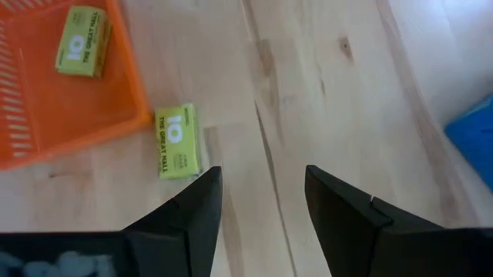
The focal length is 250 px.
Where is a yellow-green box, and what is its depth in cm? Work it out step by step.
Position in the image: (177, 131)
Edges: (175, 107), (180, 177)
Span in the image = sqrt((180 - 175)^2 + (177 - 107)^2) = 70 px
Real span ≈ 5.1 cm
Depth = focal length * real span / span in the image = 250 * 5.1 / 70 = 18.2 cm
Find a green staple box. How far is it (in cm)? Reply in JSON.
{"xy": [81, 55], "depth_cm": 18.7}
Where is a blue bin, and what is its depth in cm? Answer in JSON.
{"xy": [470, 130], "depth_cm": 16.8}
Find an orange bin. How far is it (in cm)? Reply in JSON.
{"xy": [65, 111], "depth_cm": 19.6}
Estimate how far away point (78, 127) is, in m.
0.19
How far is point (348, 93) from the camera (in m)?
0.20
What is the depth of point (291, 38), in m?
0.21
